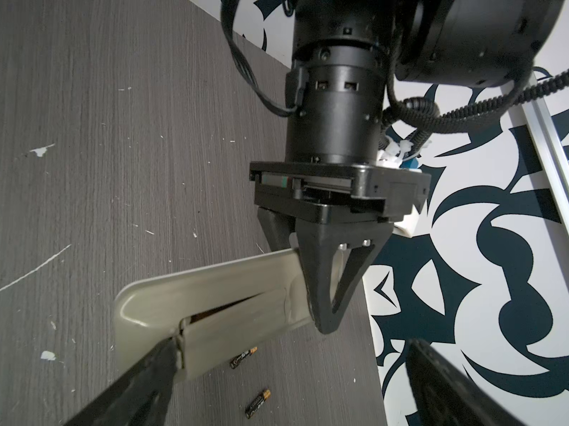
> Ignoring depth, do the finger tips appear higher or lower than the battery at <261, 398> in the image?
Higher.
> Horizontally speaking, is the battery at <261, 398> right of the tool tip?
No.
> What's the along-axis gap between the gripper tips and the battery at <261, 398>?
5.6 in.
